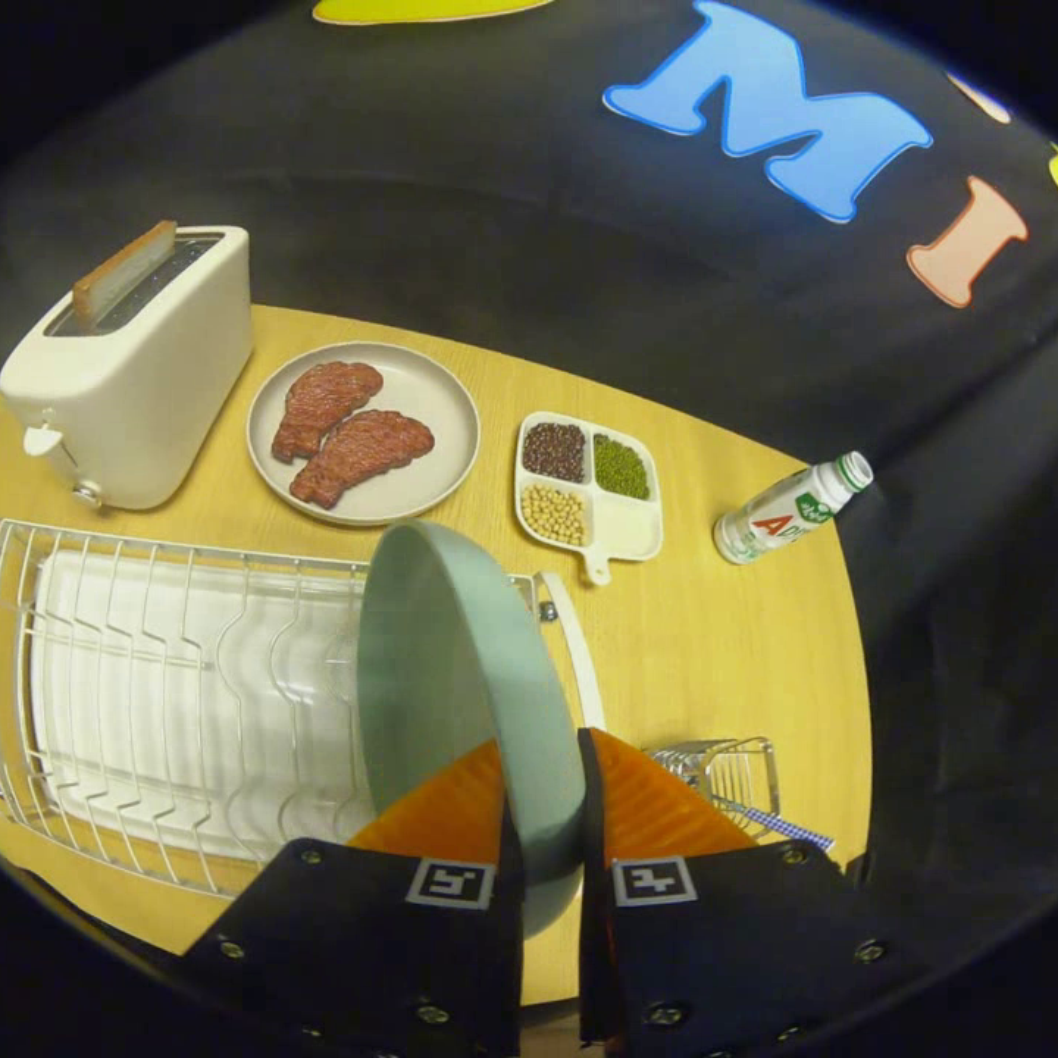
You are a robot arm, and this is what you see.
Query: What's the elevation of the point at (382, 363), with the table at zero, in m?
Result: roughly 0.016 m
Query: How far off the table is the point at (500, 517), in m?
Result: roughly 0.000 m
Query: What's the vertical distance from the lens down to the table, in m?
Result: roughly 0.349 m
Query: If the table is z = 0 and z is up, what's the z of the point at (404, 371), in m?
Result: roughly 0.016 m
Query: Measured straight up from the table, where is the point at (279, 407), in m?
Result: roughly 0.015 m
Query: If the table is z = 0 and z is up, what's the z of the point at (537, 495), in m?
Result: roughly 0.016 m
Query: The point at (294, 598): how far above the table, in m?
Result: roughly 0.016 m
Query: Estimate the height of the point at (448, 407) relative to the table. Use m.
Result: roughly 0.017 m
